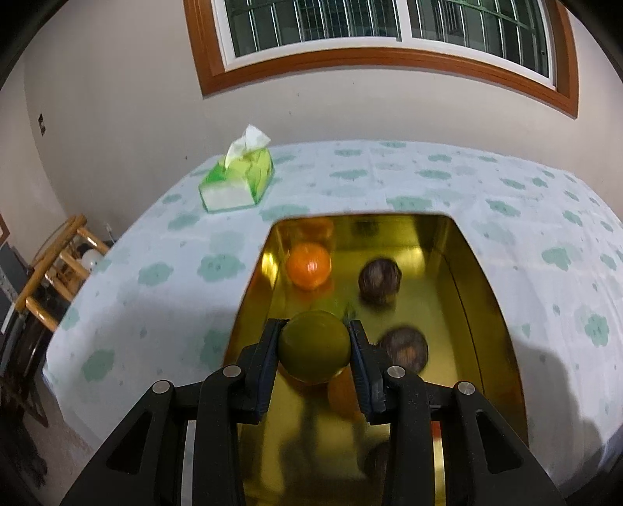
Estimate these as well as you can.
Measured from the camera, the closer of the surface at 402,273 and the surface at 331,207 is the surface at 402,273.
The surface at 295,155 lies at roughly 0.51 metres from the camera.
Of the surface at 404,436 and the surface at 145,133, the one with the larger depth is the surface at 145,133.
The additional distance from the camera to the surface at 294,195, beyond the surface at 420,216, is 0.16 metres.
The distance from the surface at 420,216 to the surface at 404,436 is 0.20 metres.
